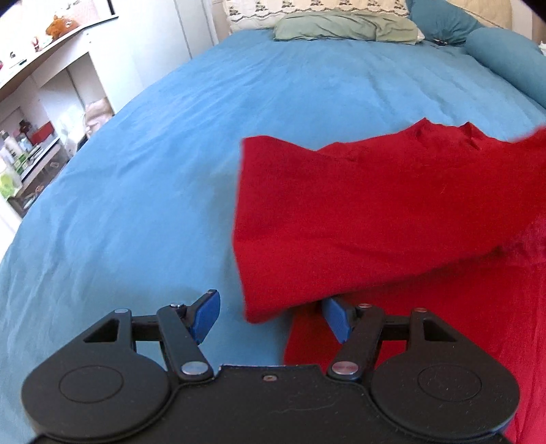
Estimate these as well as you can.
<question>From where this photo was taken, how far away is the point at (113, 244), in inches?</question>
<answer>around 8 in</answer>
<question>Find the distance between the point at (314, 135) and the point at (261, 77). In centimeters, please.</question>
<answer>around 29 cm</answer>
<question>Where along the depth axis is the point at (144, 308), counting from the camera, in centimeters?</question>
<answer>around 16 cm</answer>
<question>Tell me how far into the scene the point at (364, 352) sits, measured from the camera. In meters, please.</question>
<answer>around 0.07 m</answer>
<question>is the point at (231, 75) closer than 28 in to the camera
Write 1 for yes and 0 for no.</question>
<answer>1</answer>
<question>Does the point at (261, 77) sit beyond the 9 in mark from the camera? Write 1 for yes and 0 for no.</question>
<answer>1</answer>
